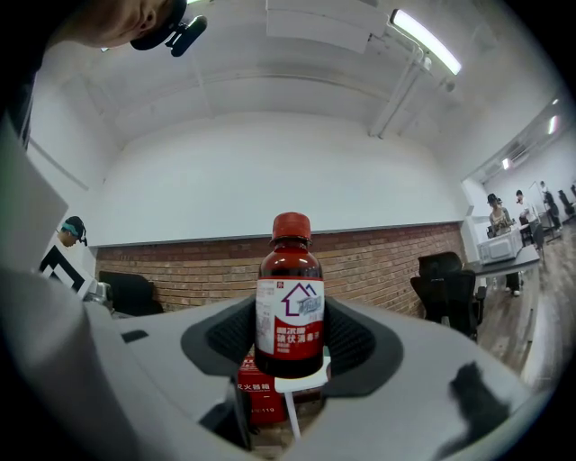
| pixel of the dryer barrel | no dryer barrel visible |
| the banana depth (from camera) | can't see any banana |
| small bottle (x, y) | column 290, row 306 |
